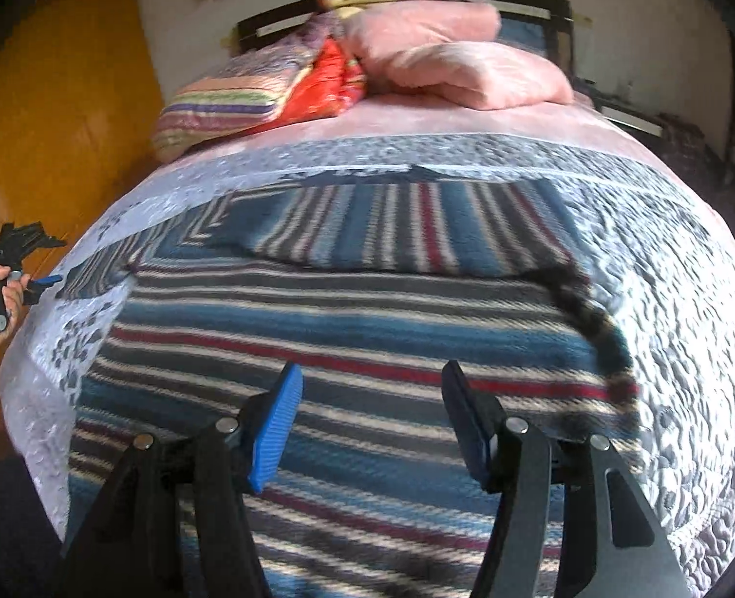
**What depth does the camera see the spot at (402, 404) at in inches?**
7.1 inches

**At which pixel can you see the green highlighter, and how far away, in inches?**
I can't find the green highlighter in this picture.

**Estimate the true distance between the spot at (224, 368) and the spot at (254, 314). Report lengths in inches.**
2.2 inches

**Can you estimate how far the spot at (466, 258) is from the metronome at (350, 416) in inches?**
I don't see any metronome in this image.

**Locate the striped sweater with one point.**
(351, 326)

